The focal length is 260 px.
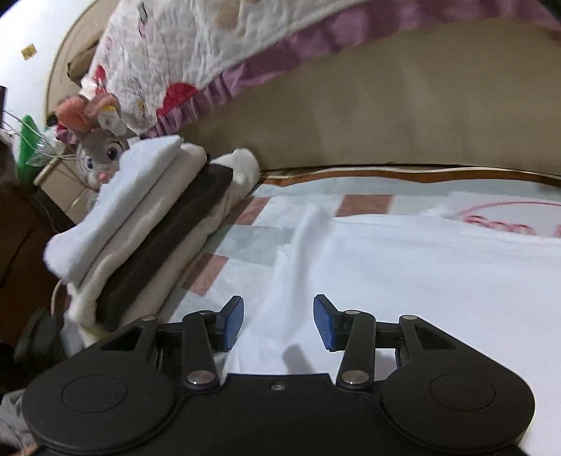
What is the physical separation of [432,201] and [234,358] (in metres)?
0.283

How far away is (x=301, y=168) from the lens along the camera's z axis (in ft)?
1.463

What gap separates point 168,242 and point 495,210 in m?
0.419

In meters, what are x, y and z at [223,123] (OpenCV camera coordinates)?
(-0.100, -0.226, 0.447)

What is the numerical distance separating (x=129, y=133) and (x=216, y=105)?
15.09 inches

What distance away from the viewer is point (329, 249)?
293mm

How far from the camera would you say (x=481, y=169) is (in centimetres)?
24.2

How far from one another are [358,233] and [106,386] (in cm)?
27.4

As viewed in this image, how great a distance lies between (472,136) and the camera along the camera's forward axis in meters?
0.226

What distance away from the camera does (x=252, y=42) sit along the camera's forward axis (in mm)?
266

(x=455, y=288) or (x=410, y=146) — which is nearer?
(x=455, y=288)

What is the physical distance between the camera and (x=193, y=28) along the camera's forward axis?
0.284 m

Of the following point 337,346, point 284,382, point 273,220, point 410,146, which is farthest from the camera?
point 273,220

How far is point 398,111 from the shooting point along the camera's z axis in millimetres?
266

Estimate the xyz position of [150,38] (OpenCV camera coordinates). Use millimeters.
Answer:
(-241, -389, 336)

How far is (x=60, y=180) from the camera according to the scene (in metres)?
0.642

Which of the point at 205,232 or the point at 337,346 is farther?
the point at 205,232
